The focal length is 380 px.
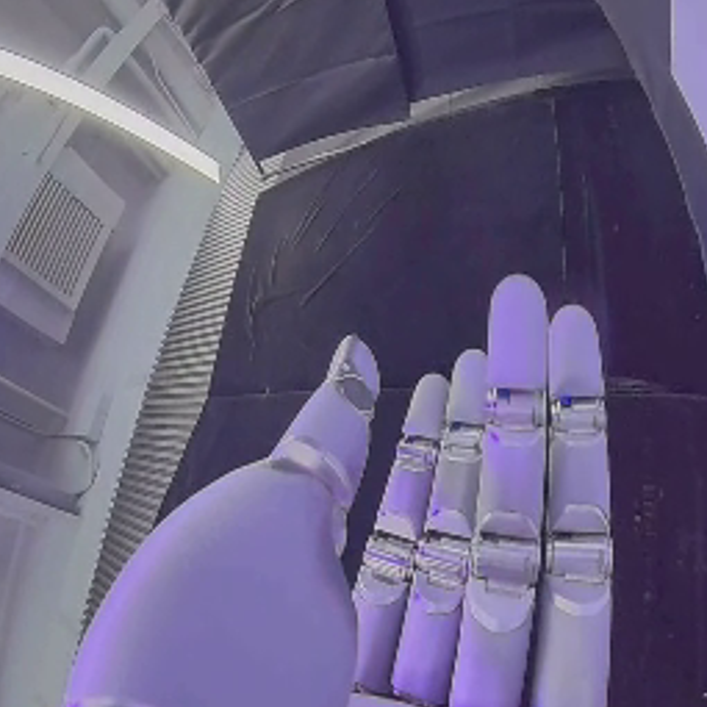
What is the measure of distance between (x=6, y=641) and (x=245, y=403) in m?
1.984

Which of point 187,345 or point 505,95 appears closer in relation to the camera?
point 505,95

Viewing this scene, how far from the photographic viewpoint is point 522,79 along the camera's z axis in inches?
41.32

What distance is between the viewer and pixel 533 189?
33.49 inches

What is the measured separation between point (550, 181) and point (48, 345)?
243.7 centimetres

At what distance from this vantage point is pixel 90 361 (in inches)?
78.21

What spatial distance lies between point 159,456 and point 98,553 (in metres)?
0.566

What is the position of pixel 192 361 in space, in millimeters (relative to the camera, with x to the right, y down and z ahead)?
(-637, 7, 1434)

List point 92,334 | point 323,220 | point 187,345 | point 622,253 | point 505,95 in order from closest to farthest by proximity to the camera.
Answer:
point 622,253
point 505,95
point 323,220
point 187,345
point 92,334

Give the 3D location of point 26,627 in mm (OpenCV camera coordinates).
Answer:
(-1783, 1078, 1305)

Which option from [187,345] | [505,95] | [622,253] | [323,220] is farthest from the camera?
[187,345]

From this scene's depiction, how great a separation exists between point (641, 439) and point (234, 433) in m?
1.023

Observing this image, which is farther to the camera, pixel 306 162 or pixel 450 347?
pixel 306 162

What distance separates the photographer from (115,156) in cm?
208.3

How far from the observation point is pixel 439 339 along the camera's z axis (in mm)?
836

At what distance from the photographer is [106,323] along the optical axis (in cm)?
203.4

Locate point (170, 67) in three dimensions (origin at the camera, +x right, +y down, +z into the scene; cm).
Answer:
(-116.6, -163.1, 222.8)

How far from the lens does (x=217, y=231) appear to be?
177.0 cm

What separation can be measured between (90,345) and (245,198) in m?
1.236

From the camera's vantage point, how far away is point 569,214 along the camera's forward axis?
767 mm

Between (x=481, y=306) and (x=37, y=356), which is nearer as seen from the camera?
(x=481, y=306)

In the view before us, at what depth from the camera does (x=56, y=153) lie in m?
1.586

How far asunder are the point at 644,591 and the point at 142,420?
178.0 cm
